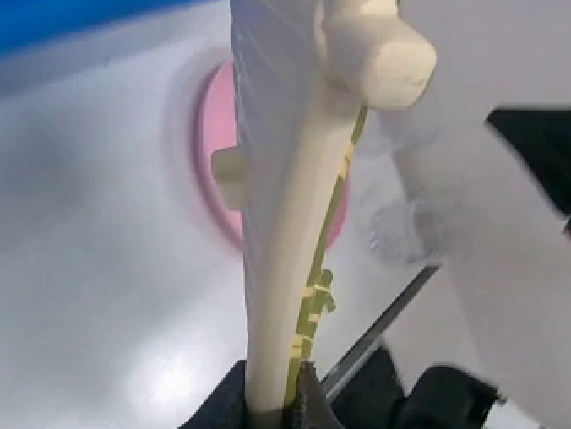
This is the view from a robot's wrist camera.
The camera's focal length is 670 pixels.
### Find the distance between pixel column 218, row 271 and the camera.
Roughly 55.8 cm from the viewpoint.

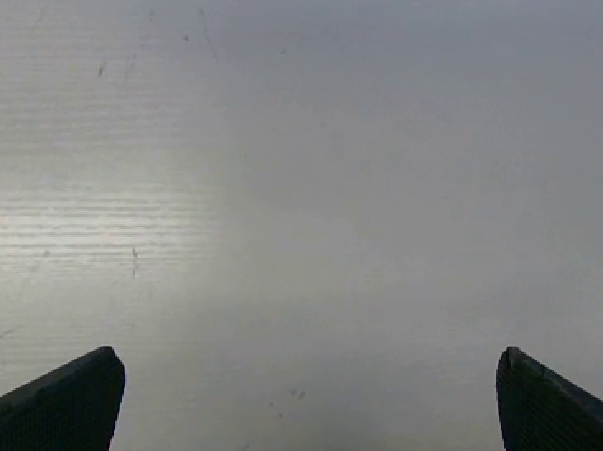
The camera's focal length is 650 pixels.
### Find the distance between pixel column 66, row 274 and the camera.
Roughly 35.1 cm from the viewpoint.

